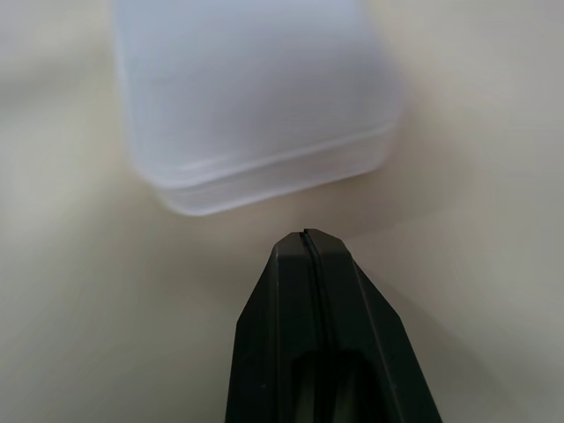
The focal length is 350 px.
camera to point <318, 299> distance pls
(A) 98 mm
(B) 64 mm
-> (B)
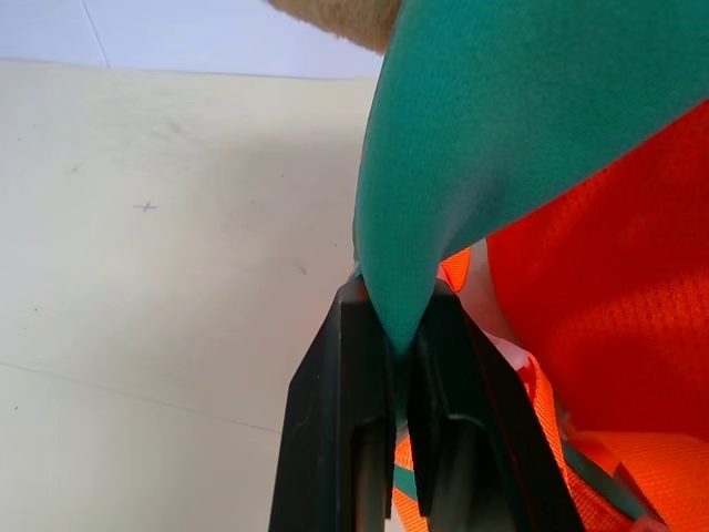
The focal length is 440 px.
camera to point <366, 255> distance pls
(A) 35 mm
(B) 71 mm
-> (B)
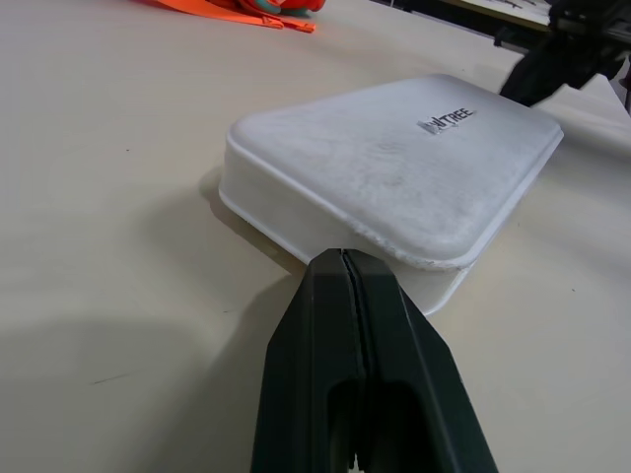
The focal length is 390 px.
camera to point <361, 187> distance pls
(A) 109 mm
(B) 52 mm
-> (A)
